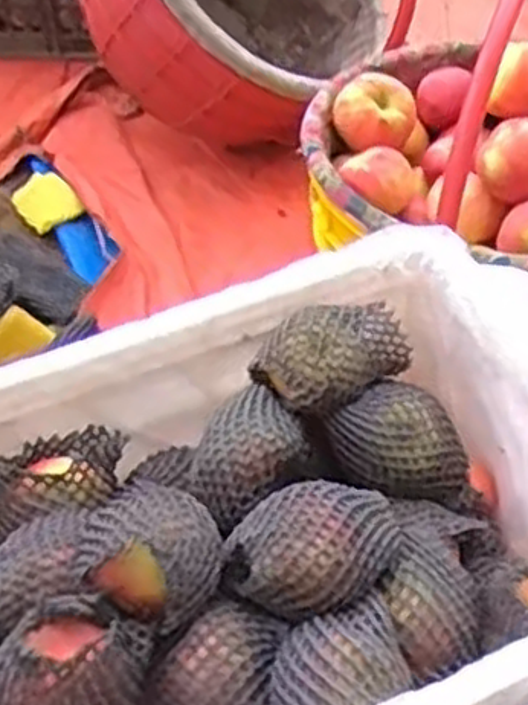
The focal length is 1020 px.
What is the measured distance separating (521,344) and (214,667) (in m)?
0.291

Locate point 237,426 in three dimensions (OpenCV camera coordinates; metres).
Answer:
(-0.018, 0.050, 0.682)

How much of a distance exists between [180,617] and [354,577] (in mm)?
103

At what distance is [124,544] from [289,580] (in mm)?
95

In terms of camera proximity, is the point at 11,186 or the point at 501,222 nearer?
the point at 501,222

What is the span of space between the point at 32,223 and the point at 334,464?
0.670 metres

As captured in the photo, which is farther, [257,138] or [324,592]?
[257,138]

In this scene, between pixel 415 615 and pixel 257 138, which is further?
pixel 257 138

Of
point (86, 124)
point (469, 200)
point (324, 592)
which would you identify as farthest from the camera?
point (86, 124)

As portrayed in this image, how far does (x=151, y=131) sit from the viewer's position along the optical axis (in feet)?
4.566

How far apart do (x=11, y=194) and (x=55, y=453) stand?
25.67 inches

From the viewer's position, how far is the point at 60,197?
127.2 centimetres

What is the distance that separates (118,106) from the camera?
4.686 feet

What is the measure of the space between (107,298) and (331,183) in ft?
0.937

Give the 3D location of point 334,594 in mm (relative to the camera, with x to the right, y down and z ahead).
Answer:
(41, 141, 585)

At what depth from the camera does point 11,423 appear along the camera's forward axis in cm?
70.9

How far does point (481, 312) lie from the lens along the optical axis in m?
0.718

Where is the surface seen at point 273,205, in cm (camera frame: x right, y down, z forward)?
(1.3, -18.0, 124.7)

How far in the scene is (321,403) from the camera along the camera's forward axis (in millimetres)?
700

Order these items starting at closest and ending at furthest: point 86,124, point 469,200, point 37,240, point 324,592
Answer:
point 324,592, point 469,200, point 37,240, point 86,124

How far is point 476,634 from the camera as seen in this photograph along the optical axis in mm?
609

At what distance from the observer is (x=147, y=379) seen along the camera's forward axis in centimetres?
73.2

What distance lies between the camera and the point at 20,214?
49.70 inches
